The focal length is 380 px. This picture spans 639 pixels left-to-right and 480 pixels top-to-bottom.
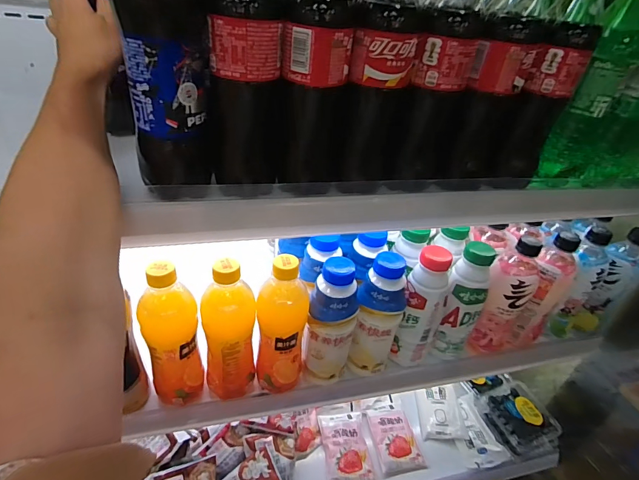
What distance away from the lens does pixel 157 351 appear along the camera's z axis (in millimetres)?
421

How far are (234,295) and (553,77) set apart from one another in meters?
0.406

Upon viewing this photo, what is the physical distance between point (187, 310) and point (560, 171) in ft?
1.575

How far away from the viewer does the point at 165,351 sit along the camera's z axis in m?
0.423

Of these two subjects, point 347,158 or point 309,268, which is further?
point 309,268

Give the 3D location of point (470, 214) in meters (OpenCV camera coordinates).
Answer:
(0.190, -0.032, 0.475)

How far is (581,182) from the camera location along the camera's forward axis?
0.486m

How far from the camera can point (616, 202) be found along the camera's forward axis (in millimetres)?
536

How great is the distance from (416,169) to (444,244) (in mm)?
171

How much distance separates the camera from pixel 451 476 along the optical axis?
0.709 meters

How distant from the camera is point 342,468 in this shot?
688 mm

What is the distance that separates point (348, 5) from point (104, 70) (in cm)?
23.2

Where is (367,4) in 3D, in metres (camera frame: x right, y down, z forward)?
(0.041, -0.202, 0.323)

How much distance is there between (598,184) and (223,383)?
0.545 metres

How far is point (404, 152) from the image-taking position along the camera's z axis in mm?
419

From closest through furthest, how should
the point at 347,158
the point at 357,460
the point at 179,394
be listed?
the point at 347,158 < the point at 179,394 < the point at 357,460

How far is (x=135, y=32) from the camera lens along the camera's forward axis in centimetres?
29.0

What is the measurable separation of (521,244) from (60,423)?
1.705ft

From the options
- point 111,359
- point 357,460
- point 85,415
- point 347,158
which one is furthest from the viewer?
point 357,460

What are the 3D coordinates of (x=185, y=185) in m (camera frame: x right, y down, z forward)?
(-0.133, -0.054, 0.374)

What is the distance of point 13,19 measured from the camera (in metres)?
0.516

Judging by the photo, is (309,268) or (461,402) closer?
(309,268)
